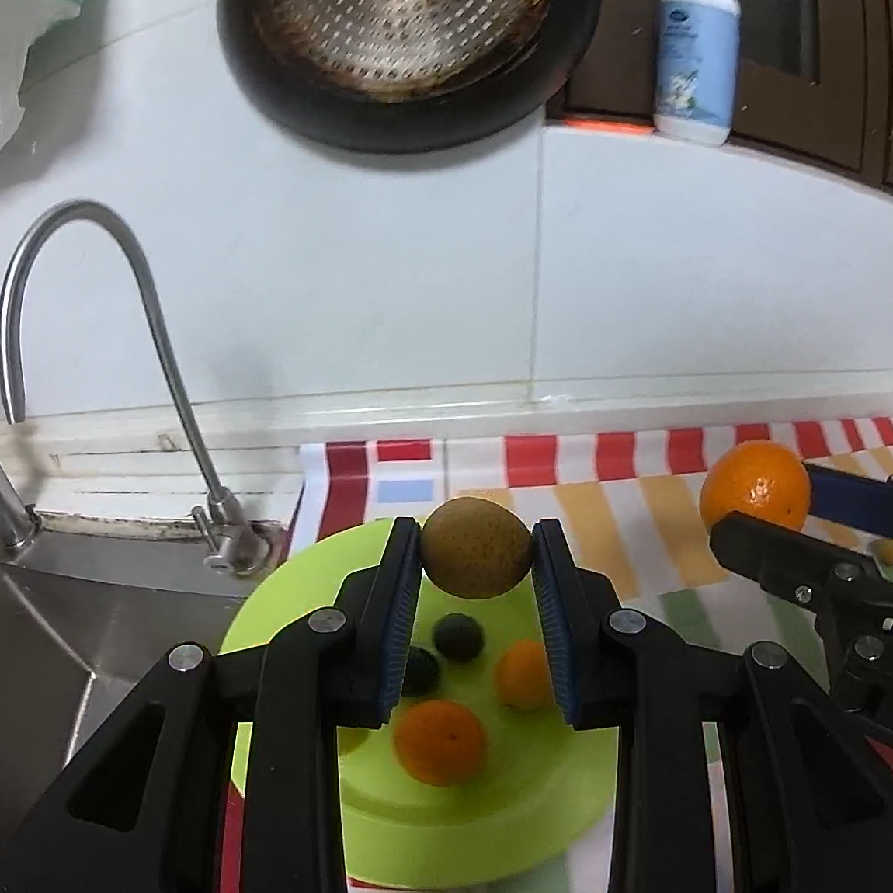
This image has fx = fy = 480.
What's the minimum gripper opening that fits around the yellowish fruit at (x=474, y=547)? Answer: 2.5 centimetres
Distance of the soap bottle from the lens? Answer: 26.0 centimetres
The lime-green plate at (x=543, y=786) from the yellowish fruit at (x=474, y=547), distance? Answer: 15.2 centimetres
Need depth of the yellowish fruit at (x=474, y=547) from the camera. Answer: 10.4 centimetres
